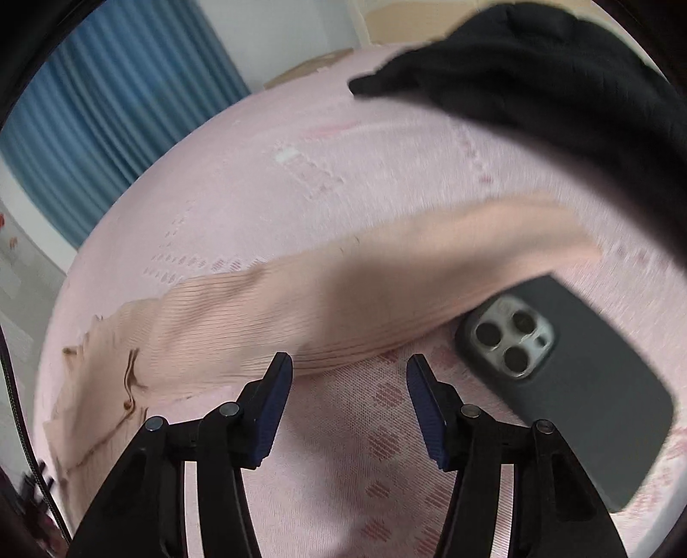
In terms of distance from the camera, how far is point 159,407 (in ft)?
0.524

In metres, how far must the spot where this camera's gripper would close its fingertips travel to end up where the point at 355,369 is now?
0.007

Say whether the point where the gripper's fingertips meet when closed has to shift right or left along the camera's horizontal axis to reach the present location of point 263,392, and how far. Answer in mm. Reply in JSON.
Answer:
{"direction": "left", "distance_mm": 28}

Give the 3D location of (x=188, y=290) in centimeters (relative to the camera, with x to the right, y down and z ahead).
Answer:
(-12.5, -0.2, 18.0)

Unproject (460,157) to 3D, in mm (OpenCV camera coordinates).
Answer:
(104, -125, 207)

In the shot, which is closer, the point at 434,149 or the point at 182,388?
the point at 182,388

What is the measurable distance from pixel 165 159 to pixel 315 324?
1157 millimetres

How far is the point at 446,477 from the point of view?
0.298 feet

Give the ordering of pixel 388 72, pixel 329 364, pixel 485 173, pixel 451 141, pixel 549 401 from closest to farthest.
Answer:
pixel 549 401 → pixel 329 364 → pixel 485 173 → pixel 451 141 → pixel 388 72

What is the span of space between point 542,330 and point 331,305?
4.58 inches

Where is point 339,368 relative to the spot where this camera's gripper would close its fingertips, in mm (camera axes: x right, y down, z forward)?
(-6, 4, 8)

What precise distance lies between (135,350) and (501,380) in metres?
0.293

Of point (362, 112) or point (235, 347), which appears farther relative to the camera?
point (362, 112)

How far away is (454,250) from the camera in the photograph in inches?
5.91

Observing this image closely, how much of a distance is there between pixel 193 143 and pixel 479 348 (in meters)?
1.038

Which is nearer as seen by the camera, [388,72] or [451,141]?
[451,141]

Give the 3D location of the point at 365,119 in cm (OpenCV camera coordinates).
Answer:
(2.4, -24.4, 31.6)

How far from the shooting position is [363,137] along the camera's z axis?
0.280 meters

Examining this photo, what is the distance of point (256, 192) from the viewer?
283mm

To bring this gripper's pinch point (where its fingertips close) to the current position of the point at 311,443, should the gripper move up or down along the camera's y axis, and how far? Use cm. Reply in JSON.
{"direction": "down", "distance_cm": 4.0}

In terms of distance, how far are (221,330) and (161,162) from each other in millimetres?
1137

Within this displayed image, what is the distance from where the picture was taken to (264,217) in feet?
0.804

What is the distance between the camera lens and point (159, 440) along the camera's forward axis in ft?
0.169

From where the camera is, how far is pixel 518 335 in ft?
0.347

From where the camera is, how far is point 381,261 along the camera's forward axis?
0.160 meters

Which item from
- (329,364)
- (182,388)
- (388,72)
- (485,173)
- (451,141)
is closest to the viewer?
(329,364)

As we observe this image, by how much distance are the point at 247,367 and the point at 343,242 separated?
0.106 metres
